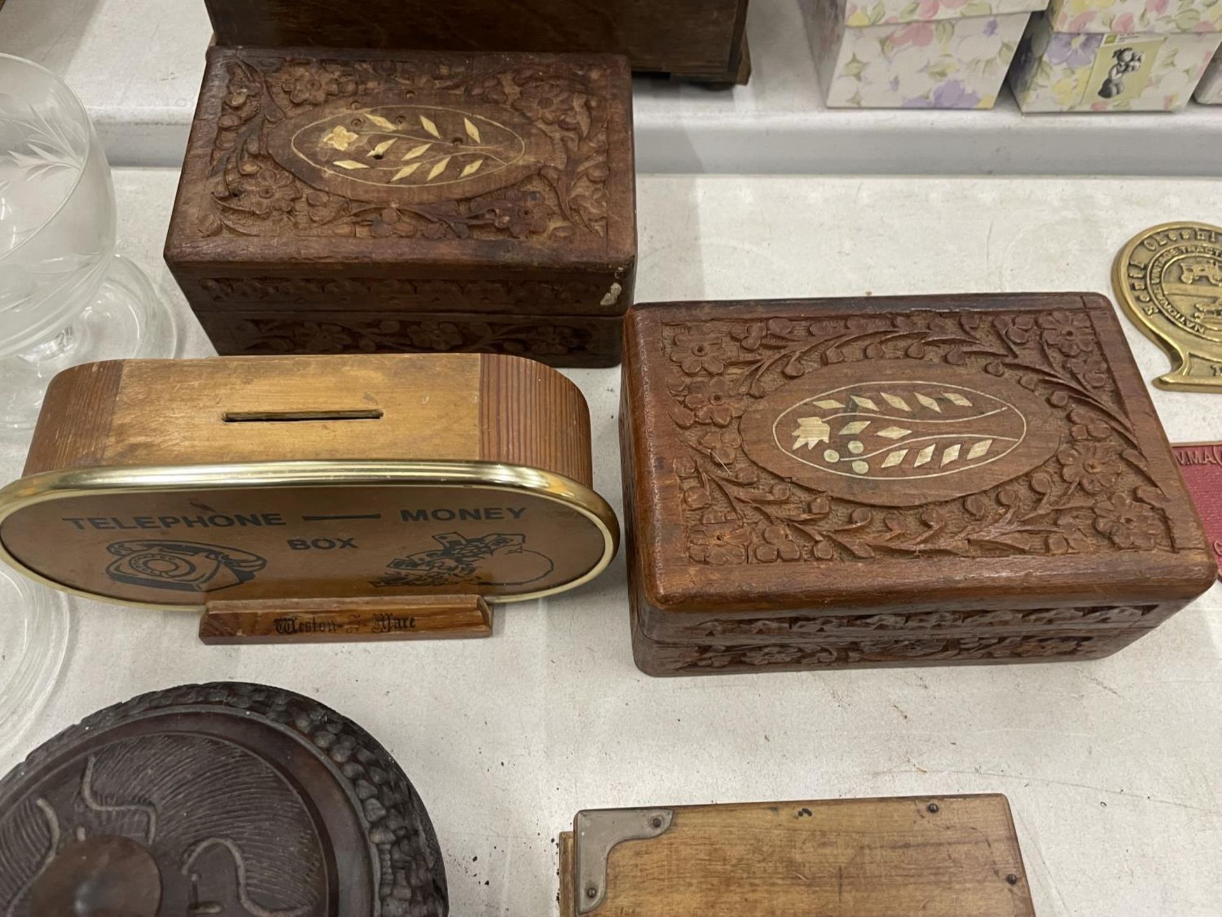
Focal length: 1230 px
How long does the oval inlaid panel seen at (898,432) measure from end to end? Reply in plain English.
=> It's 8.5 centimetres long.
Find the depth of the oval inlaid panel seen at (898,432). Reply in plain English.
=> Its depth is about 33.2 centimetres.
